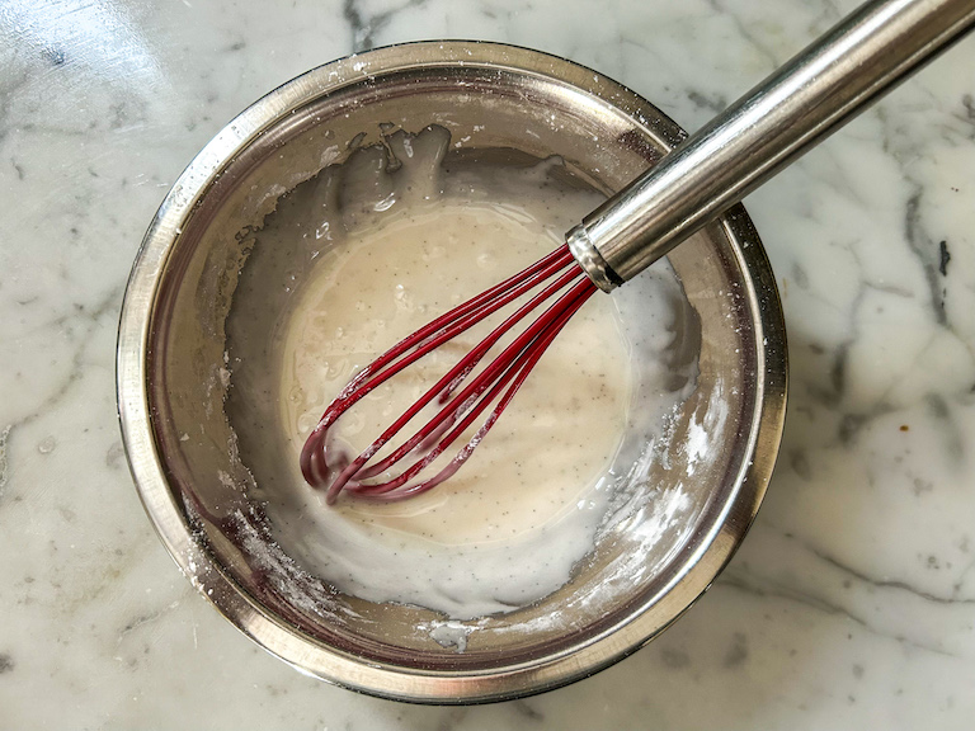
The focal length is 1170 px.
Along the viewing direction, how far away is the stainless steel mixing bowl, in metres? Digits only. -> 0.354
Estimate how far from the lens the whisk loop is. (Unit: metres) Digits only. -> 0.378
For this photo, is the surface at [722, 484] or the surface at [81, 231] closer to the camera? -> surface at [722, 484]
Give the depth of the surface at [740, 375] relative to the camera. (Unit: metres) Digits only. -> 0.340
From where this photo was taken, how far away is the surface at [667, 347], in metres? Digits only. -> 0.380
